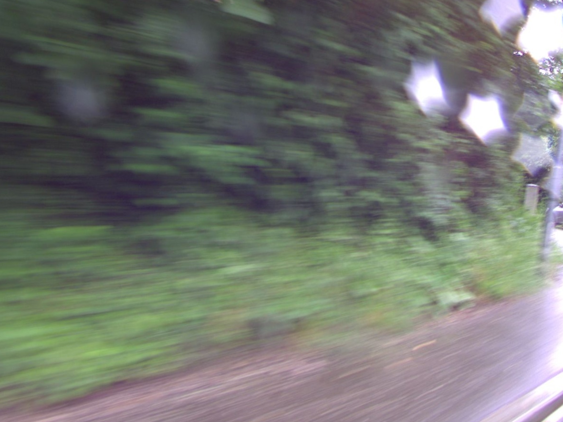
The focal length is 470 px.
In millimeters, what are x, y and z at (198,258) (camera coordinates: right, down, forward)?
(-682, 374, 3967)

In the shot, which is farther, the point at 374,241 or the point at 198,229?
the point at 374,241

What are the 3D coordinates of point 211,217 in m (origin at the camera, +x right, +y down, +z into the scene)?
(-0.56, 0.05, 3.85)

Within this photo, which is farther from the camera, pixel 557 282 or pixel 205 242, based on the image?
pixel 557 282

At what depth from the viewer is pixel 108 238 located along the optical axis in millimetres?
3669

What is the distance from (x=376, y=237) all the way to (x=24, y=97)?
3.76 m

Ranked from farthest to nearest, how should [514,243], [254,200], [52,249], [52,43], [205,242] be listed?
[514,243], [254,200], [205,242], [52,249], [52,43]

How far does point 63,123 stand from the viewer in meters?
3.68

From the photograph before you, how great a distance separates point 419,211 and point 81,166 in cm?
379

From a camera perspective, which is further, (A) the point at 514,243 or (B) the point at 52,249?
(A) the point at 514,243

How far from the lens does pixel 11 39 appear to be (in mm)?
3204

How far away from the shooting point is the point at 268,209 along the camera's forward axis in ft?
15.6

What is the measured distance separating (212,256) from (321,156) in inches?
74.6

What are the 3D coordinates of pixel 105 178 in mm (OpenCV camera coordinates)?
(-1483, -264, 4088)

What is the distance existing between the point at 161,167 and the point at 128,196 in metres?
0.60

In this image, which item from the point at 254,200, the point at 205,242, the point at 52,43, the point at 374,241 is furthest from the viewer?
the point at 374,241

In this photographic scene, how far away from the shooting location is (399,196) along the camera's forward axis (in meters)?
5.59

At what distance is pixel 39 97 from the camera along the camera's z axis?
3.54 meters

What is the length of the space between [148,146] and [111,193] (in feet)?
2.05

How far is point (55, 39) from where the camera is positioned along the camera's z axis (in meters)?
2.89

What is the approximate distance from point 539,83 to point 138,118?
354 inches

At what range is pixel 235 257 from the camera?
4.18m

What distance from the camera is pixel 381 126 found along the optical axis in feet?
19.1
